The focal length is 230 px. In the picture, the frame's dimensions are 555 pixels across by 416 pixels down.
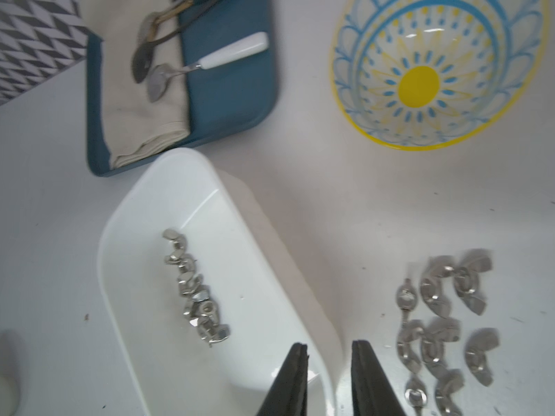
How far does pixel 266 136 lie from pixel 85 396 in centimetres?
41.1

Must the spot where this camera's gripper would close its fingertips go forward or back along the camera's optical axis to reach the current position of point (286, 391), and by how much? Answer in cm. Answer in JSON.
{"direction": "back", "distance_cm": 2.9}

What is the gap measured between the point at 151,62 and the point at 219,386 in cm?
35.3

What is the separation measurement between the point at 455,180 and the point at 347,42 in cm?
13.0

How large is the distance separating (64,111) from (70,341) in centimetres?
33.5

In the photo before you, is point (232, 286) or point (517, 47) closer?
point (517, 47)

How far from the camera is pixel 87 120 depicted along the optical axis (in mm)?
377

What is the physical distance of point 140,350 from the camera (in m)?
0.230

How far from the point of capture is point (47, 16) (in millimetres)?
394

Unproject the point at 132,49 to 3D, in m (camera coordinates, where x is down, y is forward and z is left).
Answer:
(-0.192, 0.332, 0.185)

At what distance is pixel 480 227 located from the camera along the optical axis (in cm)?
15.3

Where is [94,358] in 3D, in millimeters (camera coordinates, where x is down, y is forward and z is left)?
(192, 344, 247)

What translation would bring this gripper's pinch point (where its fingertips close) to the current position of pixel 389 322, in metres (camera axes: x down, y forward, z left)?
(0.032, 0.084, -0.074)

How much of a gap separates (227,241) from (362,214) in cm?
14.2

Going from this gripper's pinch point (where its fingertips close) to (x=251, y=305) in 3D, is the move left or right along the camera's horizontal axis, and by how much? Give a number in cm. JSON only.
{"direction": "left", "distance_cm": 4.1}

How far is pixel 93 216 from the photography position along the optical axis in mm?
368

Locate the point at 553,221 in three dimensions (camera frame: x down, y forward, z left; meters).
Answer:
(0.008, 0.135, -0.185)

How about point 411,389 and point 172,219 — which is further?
point 172,219

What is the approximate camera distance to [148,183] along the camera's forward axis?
230mm

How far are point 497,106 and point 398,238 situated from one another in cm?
10.5

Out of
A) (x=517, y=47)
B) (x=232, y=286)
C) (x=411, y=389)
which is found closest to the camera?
(x=517, y=47)

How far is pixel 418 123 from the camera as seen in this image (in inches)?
6.72

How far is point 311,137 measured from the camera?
8.64 inches

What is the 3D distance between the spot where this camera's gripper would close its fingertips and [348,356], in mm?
123

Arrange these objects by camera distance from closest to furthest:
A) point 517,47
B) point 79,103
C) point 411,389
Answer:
point 517,47, point 411,389, point 79,103

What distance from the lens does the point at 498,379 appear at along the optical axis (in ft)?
0.467

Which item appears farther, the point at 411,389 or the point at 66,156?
the point at 66,156
